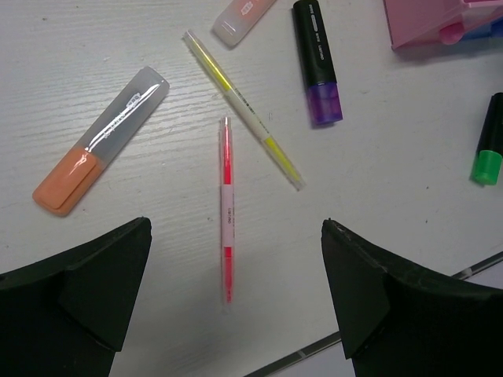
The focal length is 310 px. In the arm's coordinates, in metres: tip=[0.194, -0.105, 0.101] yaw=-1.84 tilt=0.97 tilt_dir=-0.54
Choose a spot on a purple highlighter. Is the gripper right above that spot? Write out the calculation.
Purple highlighter: at (317, 63)
Spot straight below the gripper: (195, 216)
Gap right in the picture ≈ 0.097 m
Gap up in the picture ≈ 0.127 m
Picture right, in the arm's axes = (cos(yaw), sin(yaw)) = (cos(-1.84), sin(-1.84)) = (-0.266, -0.964)
Picture up, in the arm's axes = (-sin(yaw), cos(yaw)) = (0.964, -0.266)
Move = gap right × picture right + gap up × picture up = 0.097 × (-0.266, -0.964) + 0.127 × (0.964, -0.266) = (0.097, -0.127) m
Goal = tip + move = (0.194, -0.105) + (0.097, -0.127) = (0.291, -0.232) m
Distance to move = √(0.097² + (-0.127)²) = 0.160 m
Lined up (within 0.02 m)? 0.160 ≥ 0.02, so no
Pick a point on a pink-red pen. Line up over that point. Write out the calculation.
Pink-red pen: at (225, 133)
Spot straight below the gripper: (195, 216)
Gap right in the picture ≈ 0.023 m
Gap up in the picture ≈ 0.064 m
Picture right, in the arm's axes = (cos(yaw), sin(yaw)) = (cos(-1.84), sin(-1.84)) = (-0.266, -0.964)
Picture up, in the arm's axes = (-sin(yaw), cos(yaw)) = (0.964, -0.266)
Move = gap right × picture right + gap up × picture up = 0.023 × (-0.266, -0.964) + 0.064 × (0.964, -0.266) = (0.056, -0.039) m
Goal = tip + move = (0.194, -0.105) + (0.056, -0.039) = (0.250, -0.144) m
Distance to move = √(0.056² + (-0.039)²) = 0.068 m
Already lined up (within 0.02 m)? 0.068 ≥ 0.02, so no
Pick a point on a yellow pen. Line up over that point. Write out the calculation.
Yellow pen: at (234, 97)
Spot straight below the gripper: (195, 216)
Gap right in the picture ≈ 0.029 m
Gap up in the picture ≈ 0.093 m
Picture right, in the arm's axes = (cos(yaw), sin(yaw)) = (cos(-1.84), sin(-1.84)) = (-0.266, -0.964)
Picture up, in the arm's axes = (-sin(yaw), cos(yaw)) = (0.964, -0.266)
Move = gap right × picture right + gap up × picture up = 0.029 × (-0.266, -0.964) + 0.093 × (0.964, -0.266) = (0.082, -0.053) m
Goal = tip + move = (0.194, -0.105) + (0.082, -0.053) = (0.276, -0.158) m
Distance to move = √(0.082² + (-0.053)²) = 0.098 m
Already lined up (within 0.02 m)? 0.098 ≥ 0.02, so no
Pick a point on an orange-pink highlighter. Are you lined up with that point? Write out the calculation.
Orange-pink highlighter: at (60, 192)
Spot straight below the gripper: (195, 216)
Gap right in the picture ≈ -0.090 m
Gap up in the picture ≈ 0.018 m
Picture right, in the arm's axes = (cos(yaw), sin(yaw)) = (cos(-1.84), sin(-1.84)) = (-0.266, -0.964)
Picture up, in the arm's axes = (-sin(yaw), cos(yaw)) = (0.964, -0.266)
Move = gap right × picture right + gap up × picture up = -0.090 × (-0.266, -0.964) + 0.018 × (0.964, -0.266) = (0.041, 0.082) m
Goal = tip + move = (0.194, -0.105) + (0.041, 0.082) = (0.235, -0.023) m
Distance to move = √(0.041² + 0.082²) = 0.092 m
Lined up (within 0.02 m)? 0.092 ≥ 0.02, so no
